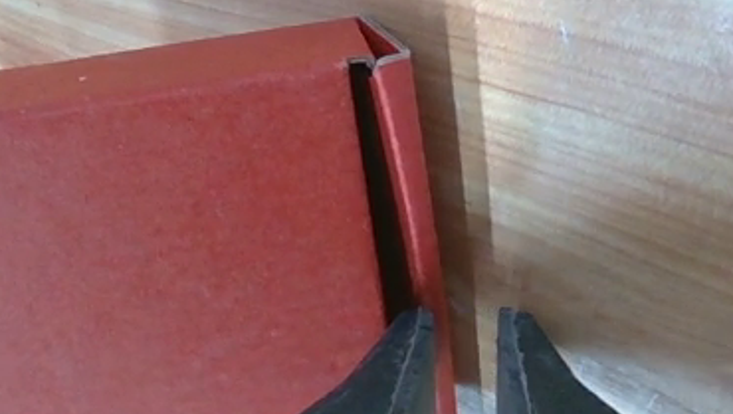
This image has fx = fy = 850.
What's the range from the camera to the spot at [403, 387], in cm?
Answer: 10.5 cm.
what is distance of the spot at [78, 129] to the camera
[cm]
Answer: 12.4 cm.
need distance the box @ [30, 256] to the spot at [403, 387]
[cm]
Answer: 6.1 cm.
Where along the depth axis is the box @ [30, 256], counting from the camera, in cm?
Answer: 13.1 cm.
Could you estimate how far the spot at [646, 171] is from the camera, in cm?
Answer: 11.5 cm.
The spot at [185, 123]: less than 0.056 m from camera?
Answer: Nope.
